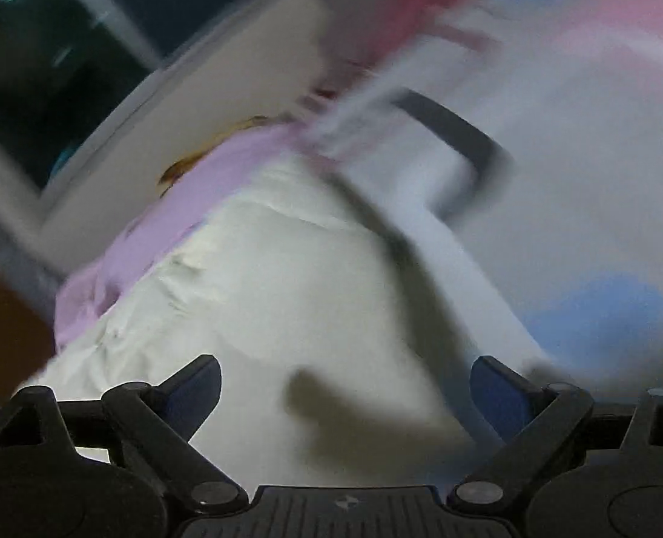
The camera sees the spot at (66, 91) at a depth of 160.1 centimeters.
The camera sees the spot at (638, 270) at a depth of 17.8 centimeters.
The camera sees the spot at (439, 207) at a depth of 30.0 centimeters.
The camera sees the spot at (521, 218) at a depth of 24.7 centimeters.
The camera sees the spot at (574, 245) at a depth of 21.2 centimeters.
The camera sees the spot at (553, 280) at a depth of 20.8 centimeters.
